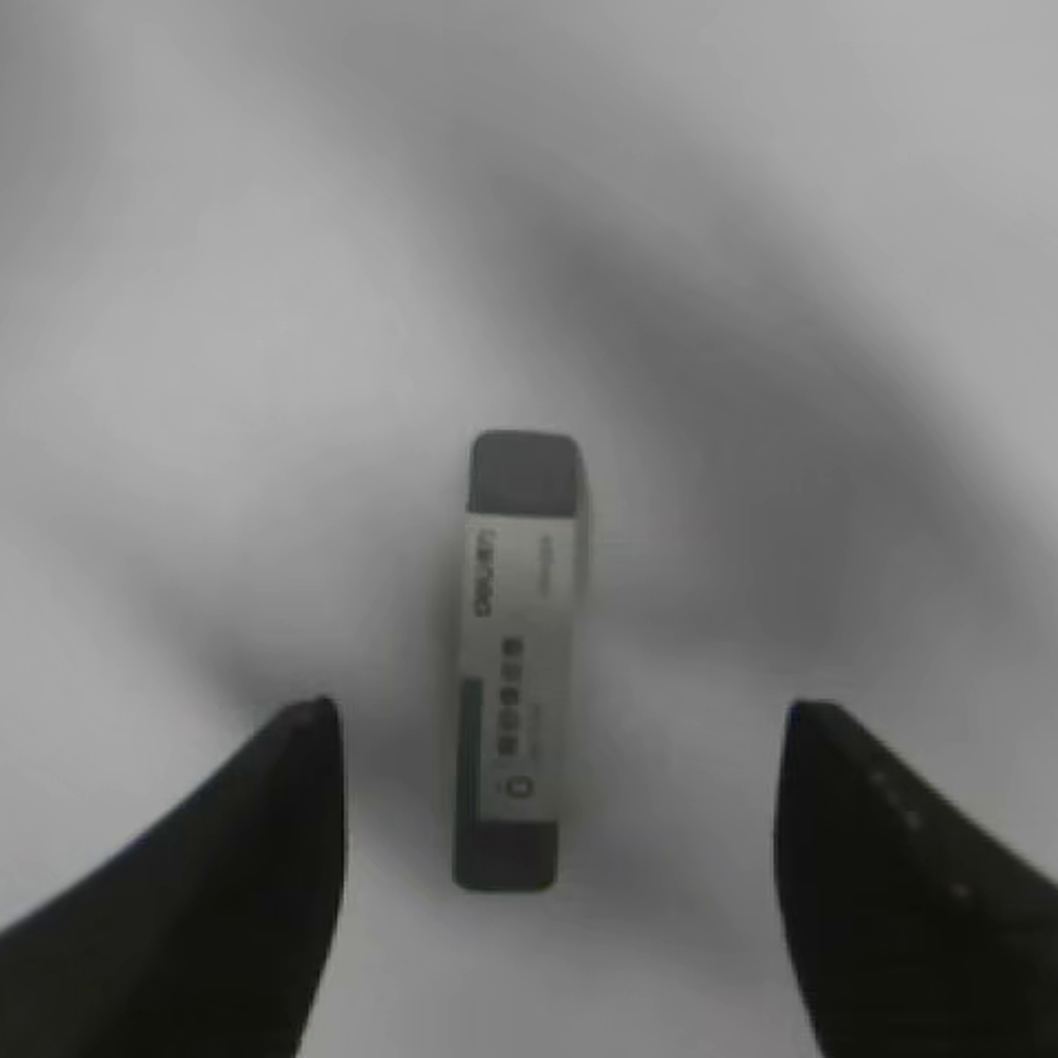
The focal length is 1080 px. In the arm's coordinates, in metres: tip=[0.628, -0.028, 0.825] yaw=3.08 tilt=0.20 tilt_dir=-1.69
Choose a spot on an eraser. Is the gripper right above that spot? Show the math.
Eraser: pixel (521, 664)
Where the gripper would land: (553, 693)
Error right in the picture ≈ -0.005 m
Error up in the picture ≈ 0.005 m
Picture right, in the arm's axes = (cos(yaw), sin(yaw)) = (cos(3.08), sin(3.08)) = (-0.998, 0.062)
Picture up, in the arm's axes = (-sin(yaw), cos(yaw)) = (-0.062, -0.998)
Move = error right × picture right + error up × picture up = -0.005 × (-0.998, 0.062) + 0.005 × (-0.062, -0.998) = (0.005, -0.005) m
New position = tip + move = (0.628, -0.028) + (0.005, -0.005) = (0.633, -0.033) m
Distance to move = √(0.005² + (-0.005)²) = 0.007 m
Lined up (within 0.02 m)? 0.007 < 0.02, so yes
